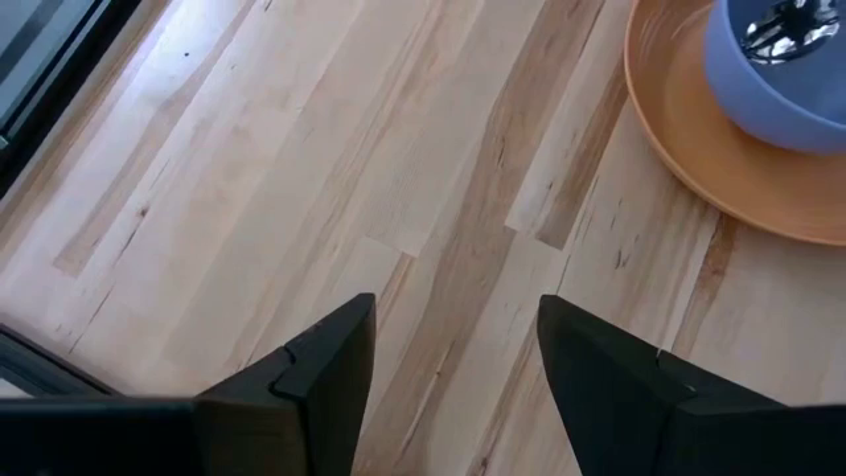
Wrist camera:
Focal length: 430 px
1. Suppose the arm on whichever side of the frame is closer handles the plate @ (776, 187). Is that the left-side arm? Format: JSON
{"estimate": "no"}
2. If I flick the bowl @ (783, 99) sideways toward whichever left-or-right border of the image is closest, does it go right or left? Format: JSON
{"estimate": "right"}
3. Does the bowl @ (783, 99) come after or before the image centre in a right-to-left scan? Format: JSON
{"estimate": "before"}
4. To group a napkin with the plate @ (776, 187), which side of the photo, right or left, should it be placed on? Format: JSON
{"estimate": "right"}
